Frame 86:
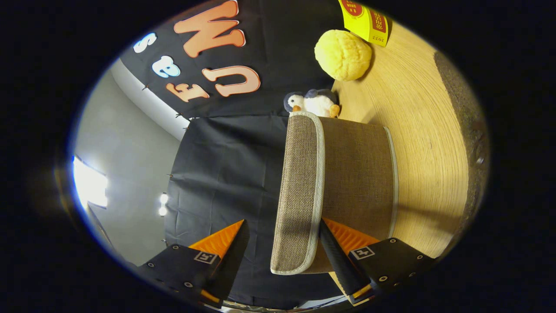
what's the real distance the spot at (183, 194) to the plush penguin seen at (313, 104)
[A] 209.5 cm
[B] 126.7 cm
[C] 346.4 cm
[B] 126.7 cm
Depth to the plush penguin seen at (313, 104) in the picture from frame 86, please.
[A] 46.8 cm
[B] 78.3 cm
[A] 46.8 cm
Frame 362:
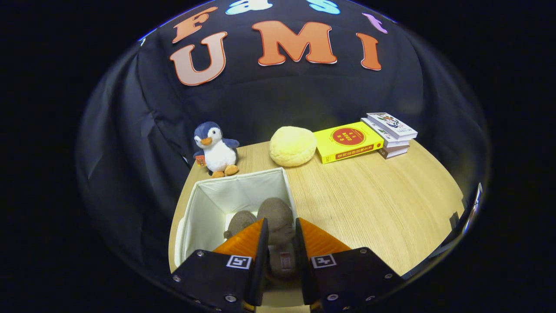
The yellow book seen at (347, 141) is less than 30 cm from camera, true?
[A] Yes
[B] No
[B] No
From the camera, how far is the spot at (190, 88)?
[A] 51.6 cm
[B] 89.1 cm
[A] 51.6 cm
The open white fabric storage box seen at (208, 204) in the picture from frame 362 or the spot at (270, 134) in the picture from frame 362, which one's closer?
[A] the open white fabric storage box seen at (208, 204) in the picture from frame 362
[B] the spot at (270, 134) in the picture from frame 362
[A] the open white fabric storage box seen at (208, 204) in the picture from frame 362
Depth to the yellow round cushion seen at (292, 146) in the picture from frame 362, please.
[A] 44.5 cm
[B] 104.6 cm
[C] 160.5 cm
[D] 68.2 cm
[A] 44.5 cm
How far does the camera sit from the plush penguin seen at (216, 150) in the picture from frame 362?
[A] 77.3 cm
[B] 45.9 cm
[B] 45.9 cm
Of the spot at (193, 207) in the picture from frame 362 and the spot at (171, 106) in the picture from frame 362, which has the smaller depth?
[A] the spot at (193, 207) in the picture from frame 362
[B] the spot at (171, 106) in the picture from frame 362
[A] the spot at (193, 207) in the picture from frame 362
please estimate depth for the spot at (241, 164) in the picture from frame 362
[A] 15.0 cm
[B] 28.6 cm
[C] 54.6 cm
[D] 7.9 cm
[C] 54.6 cm
